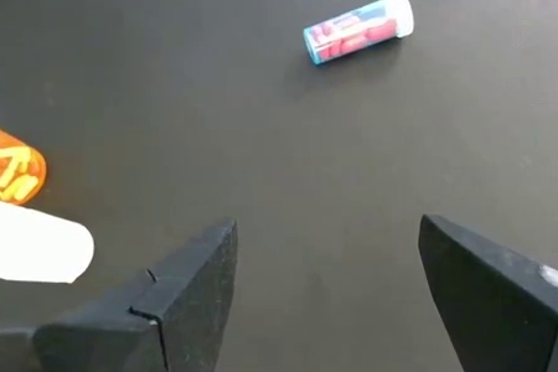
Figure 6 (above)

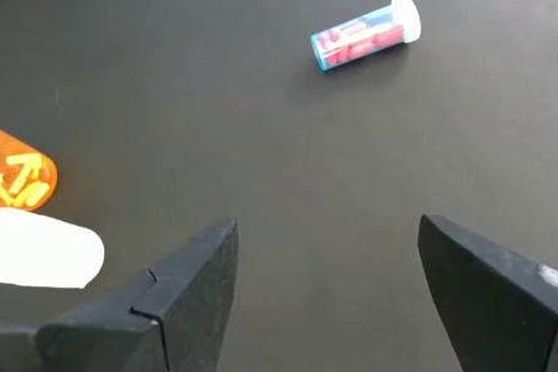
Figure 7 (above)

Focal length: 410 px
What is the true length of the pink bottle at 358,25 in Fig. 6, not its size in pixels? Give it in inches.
2.6

